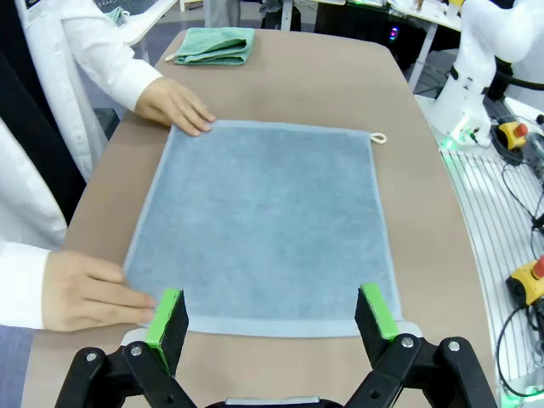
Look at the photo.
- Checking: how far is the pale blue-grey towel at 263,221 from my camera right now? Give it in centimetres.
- about 40.5 centimetres
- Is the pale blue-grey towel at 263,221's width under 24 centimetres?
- no
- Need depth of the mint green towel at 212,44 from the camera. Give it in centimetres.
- about 65.5 centimetres
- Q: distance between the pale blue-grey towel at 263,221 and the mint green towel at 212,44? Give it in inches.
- about 19.5 inches
